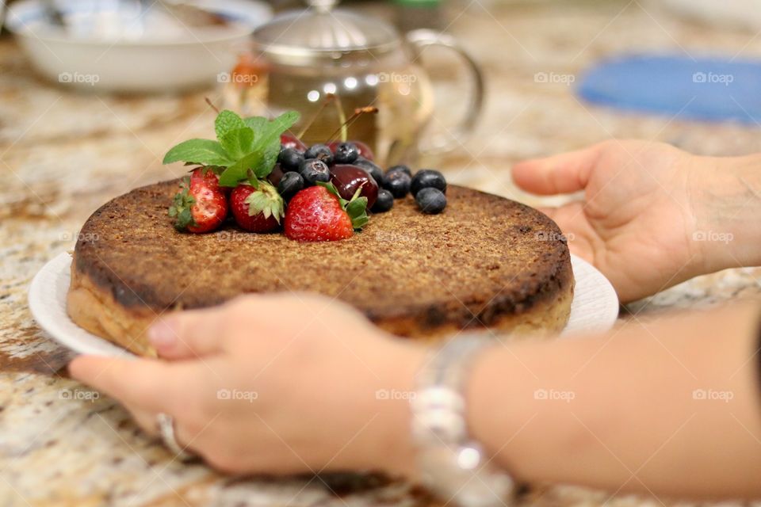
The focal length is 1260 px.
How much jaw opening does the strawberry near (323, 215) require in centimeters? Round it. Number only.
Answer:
4
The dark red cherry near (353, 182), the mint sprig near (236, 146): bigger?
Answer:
mint sprig
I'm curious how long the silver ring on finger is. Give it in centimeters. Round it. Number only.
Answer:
2
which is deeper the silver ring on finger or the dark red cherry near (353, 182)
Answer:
dark red cherry
